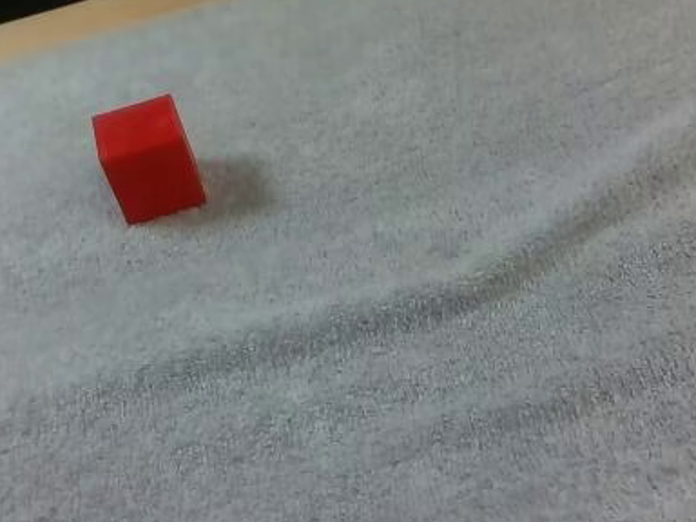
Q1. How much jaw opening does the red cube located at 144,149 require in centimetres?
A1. 3.8 centimetres.

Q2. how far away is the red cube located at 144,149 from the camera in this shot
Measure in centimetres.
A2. 49.1 centimetres.

